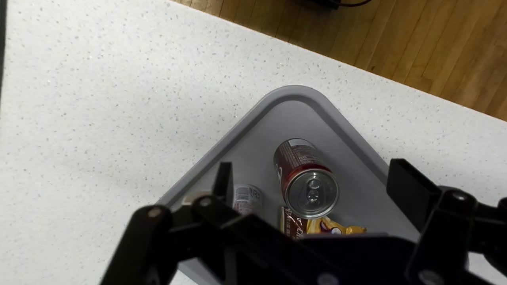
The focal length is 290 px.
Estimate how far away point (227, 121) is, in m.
0.37
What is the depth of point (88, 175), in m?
0.38
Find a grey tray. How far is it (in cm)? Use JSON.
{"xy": [294, 113], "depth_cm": 36.5}
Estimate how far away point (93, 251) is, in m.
0.41
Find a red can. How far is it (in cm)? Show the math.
Pixel: (309, 185)
Edge pixels: (280, 185), (330, 170)
Size in the image = √((330 − 280)² + (185 − 170)²) = 52 px
Real size ≈ 5.1 cm
Distance = focal length × real size / size in the image = 290 × 5.1 / 52 = 28.4 cm
